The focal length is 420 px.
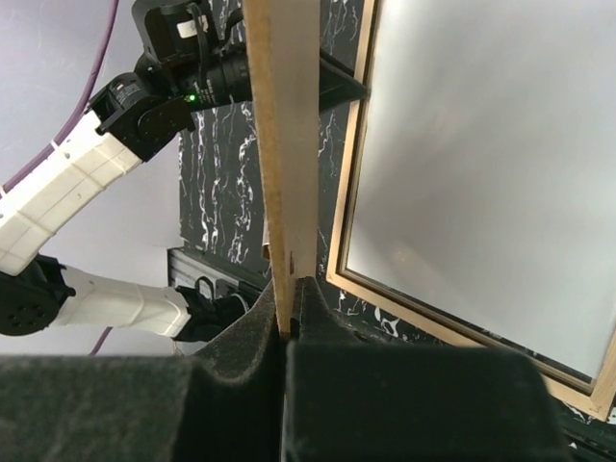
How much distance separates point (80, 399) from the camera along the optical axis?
31 millimetres

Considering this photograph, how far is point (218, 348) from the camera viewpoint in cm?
8.1

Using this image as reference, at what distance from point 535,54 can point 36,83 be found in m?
0.801

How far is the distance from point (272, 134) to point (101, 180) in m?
0.412

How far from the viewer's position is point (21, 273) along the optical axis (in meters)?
0.467

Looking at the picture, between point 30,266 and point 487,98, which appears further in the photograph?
point 30,266

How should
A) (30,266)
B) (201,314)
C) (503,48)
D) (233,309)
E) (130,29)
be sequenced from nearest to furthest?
(503,48) → (30,266) → (201,314) → (233,309) → (130,29)

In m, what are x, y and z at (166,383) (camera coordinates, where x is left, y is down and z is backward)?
(0.012, 0.013, -0.034)

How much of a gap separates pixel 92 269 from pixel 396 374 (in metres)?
0.967

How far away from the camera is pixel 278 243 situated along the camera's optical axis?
0.096m

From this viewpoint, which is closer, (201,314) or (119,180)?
(201,314)

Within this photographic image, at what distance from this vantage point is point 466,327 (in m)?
0.438

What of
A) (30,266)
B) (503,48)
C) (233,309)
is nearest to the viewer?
(503,48)

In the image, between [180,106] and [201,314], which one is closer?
[180,106]

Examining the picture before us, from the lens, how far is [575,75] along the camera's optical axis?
1.138ft

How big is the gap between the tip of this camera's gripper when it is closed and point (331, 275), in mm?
419

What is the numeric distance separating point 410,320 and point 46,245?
2.348 ft

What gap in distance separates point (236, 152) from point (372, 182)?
0.316 meters

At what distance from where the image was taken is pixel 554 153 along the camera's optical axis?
363mm

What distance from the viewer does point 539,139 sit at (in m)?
0.372

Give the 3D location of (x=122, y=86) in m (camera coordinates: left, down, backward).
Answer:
(0.182, -0.142, -0.411)

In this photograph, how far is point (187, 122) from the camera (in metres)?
0.438

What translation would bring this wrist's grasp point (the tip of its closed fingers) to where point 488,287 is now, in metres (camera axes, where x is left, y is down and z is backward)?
(-0.188, 0.038, -0.269)

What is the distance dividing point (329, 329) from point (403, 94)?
1.422ft

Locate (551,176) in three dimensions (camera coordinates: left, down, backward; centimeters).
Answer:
(-21.7, -4.9, -36.7)

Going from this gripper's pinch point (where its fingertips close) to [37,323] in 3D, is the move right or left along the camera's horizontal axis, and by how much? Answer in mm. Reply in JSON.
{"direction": "left", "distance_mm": 314}

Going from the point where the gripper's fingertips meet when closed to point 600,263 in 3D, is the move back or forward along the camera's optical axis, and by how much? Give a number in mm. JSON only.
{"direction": "forward", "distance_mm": 195}
